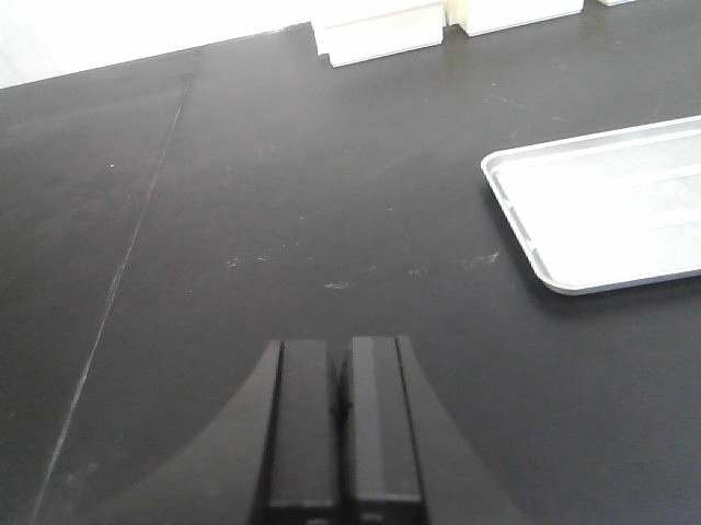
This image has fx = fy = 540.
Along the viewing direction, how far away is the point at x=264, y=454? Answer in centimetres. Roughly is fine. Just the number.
8
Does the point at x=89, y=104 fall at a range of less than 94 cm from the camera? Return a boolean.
True
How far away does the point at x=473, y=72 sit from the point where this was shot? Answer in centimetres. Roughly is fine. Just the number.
54
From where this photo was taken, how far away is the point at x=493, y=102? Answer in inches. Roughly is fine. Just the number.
19
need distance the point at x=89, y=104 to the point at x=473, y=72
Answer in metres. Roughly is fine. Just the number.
0.47
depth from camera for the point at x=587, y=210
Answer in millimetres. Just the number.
335
